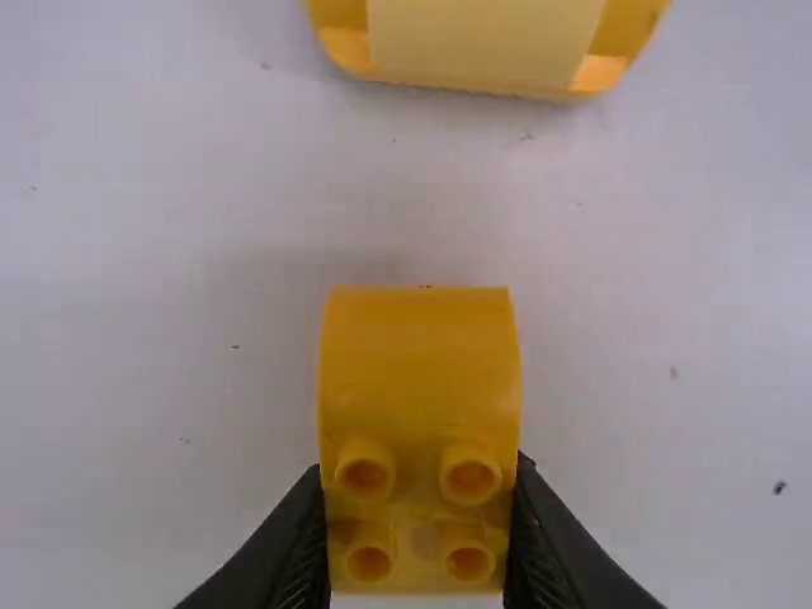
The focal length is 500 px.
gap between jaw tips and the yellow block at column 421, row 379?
31 millimetres
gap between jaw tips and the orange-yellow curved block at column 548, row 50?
79 millimetres
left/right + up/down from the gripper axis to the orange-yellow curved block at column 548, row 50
right by 20 millimetres, up by 75 millimetres
